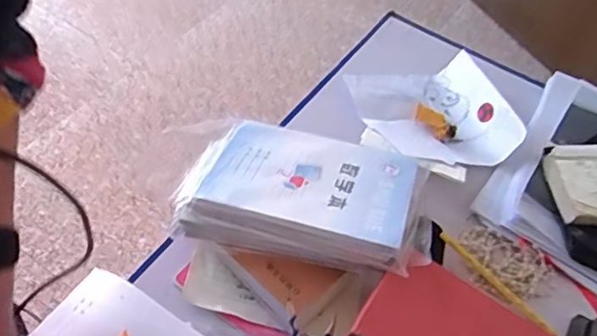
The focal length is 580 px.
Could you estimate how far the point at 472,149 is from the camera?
0.760m

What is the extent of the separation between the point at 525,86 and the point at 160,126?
883mm

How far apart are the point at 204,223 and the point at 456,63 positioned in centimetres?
47.1

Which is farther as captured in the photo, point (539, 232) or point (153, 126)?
point (153, 126)

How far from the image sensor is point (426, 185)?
66.7cm

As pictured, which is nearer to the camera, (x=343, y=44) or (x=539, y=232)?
(x=539, y=232)

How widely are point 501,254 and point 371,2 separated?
1.350 metres

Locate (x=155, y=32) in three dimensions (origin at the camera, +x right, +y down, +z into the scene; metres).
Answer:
(-0.405, -0.383, 1.634)

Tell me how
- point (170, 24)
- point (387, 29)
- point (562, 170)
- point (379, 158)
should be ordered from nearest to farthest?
point (379, 158) < point (562, 170) < point (387, 29) < point (170, 24)

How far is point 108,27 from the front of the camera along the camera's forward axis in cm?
159.9

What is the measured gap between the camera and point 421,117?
777mm

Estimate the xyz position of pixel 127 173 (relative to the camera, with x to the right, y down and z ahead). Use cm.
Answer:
(-39.8, 1.3, 133.9)

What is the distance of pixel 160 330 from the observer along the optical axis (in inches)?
21.45

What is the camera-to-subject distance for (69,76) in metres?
1.477

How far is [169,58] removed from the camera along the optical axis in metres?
1.580

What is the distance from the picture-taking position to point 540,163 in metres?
0.734

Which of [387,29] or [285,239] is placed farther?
[387,29]

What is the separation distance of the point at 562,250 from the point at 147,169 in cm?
95.8

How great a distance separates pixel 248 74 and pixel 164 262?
1063 mm

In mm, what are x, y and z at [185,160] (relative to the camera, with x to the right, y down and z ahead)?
(-268, -17, 1366)

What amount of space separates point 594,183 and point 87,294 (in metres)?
0.575

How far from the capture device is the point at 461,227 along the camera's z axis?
684mm

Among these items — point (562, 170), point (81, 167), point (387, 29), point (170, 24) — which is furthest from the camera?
point (170, 24)
